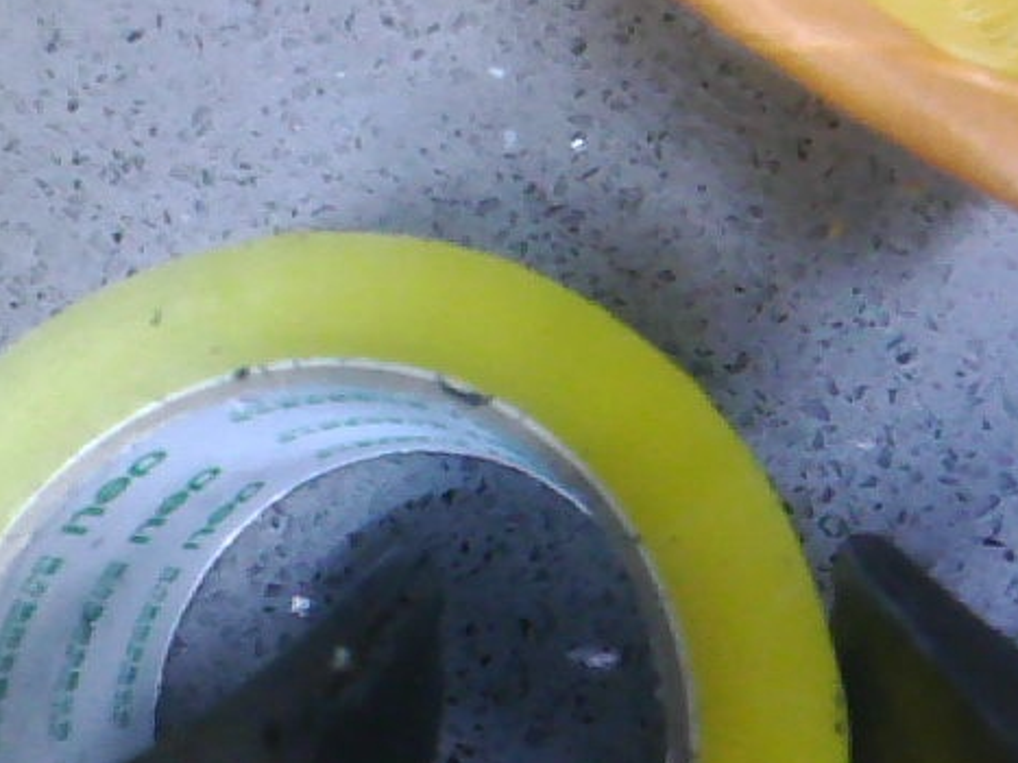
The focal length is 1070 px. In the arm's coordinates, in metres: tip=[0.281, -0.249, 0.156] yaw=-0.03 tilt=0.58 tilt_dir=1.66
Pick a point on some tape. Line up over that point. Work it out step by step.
Tape: pixel (97, 463)
Going straight down, the gripper lands at: (633, 655)
Gap right in the picture ≈ -0.056 m
Gap up in the picture ≈ 0.020 m
Picture right, in the arm's axes = (cos(yaw), sin(yaw)) = (cos(-0.03), sin(-0.03)) = (1.000, -0.030)
Picture up, in the arm's axes = (-sin(yaw), cos(yaw)) = (0.030, 1.000)
Move = gap right · picture right + gap up · picture up = -0.056 · (1.000, -0.030) + 0.020 · (0.030, 1.000) = (-0.055, 0.022) m
Goal = tip + move = (0.281, -0.249) + (-0.055, 0.022) = (0.226, -0.227) m
Length of the move = √((-0.055)² + 0.022²) = 0.059 m
Lined up before the move (within 0.02 m)? 0.059 ≥ 0.02, so no
